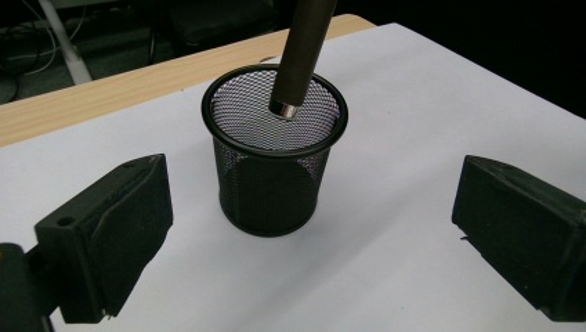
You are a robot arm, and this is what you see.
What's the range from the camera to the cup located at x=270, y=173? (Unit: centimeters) That's 17.9 cm.
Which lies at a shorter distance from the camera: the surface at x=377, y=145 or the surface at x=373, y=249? Pretty sure it's the surface at x=373, y=249.
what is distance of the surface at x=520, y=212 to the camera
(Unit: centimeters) Roughly 7.2 cm from the viewpoint.
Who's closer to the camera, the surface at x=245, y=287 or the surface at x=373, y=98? Closer: the surface at x=245, y=287
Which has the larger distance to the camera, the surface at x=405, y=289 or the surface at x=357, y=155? the surface at x=357, y=155
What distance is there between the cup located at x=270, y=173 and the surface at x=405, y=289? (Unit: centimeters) Around 13.6 cm.
